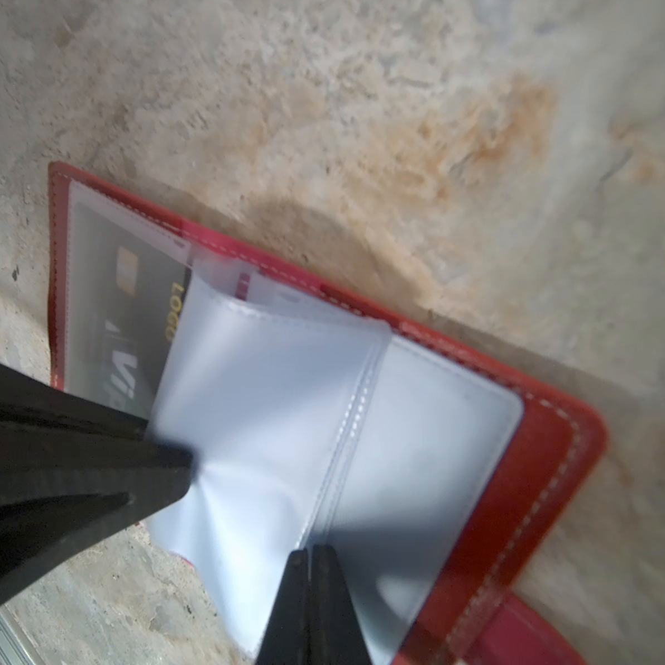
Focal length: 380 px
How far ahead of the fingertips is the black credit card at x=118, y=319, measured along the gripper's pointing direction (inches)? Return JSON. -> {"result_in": 2.3}
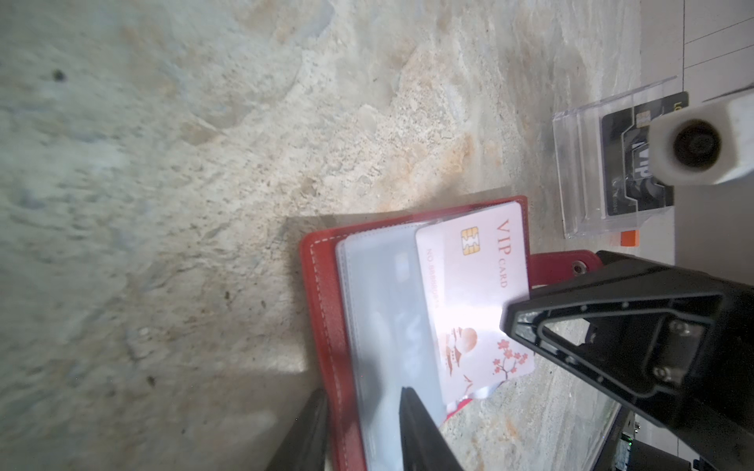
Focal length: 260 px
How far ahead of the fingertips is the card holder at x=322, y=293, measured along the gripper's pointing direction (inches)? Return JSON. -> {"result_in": 0.6}
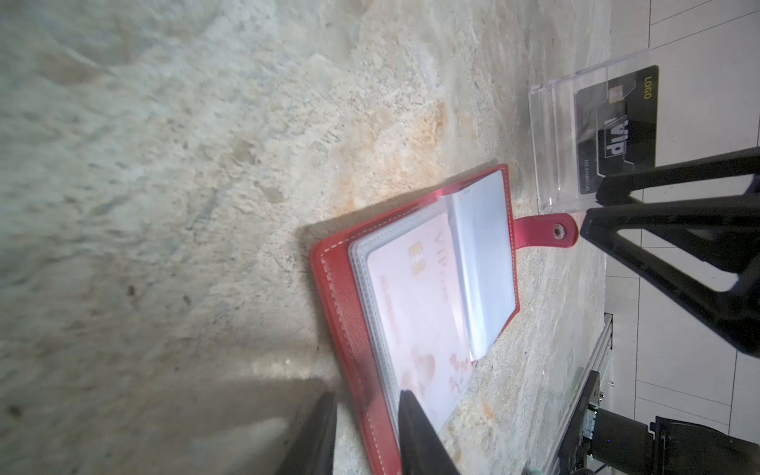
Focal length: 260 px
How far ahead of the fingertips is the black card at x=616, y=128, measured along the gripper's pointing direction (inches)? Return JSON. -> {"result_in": 7.2}
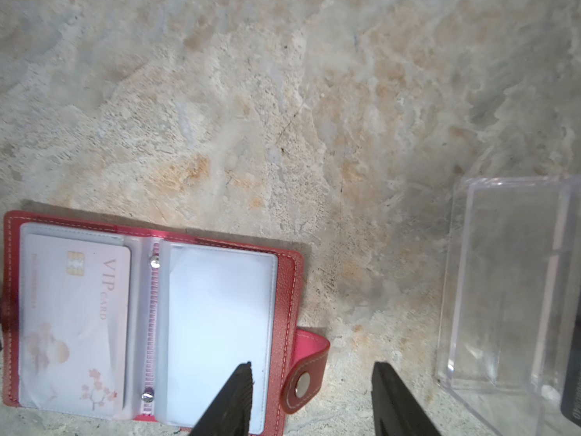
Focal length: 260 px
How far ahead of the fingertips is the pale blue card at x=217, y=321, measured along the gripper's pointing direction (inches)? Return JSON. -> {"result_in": 1.9}
